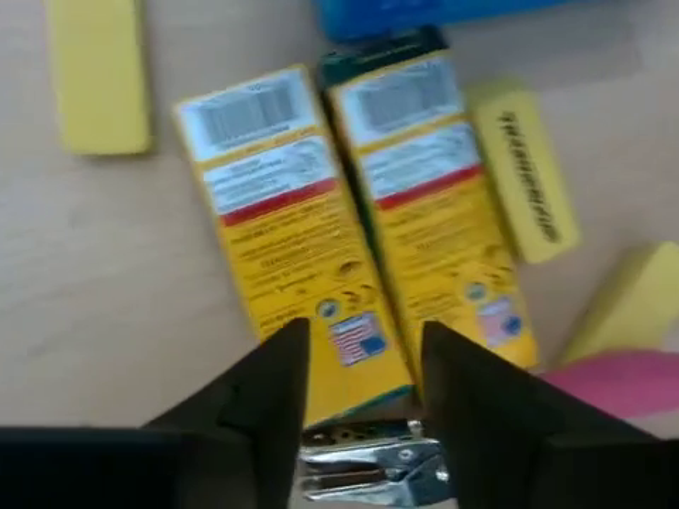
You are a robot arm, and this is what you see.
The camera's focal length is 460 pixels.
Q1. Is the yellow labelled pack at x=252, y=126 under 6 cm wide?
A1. Yes

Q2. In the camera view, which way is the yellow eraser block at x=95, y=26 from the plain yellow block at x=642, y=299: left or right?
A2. Left

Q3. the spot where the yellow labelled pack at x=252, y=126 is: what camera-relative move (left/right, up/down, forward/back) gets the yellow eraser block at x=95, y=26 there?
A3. Right: 4 cm, down: 2 cm and forward: 0 cm

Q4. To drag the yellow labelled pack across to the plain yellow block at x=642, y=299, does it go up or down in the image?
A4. Down

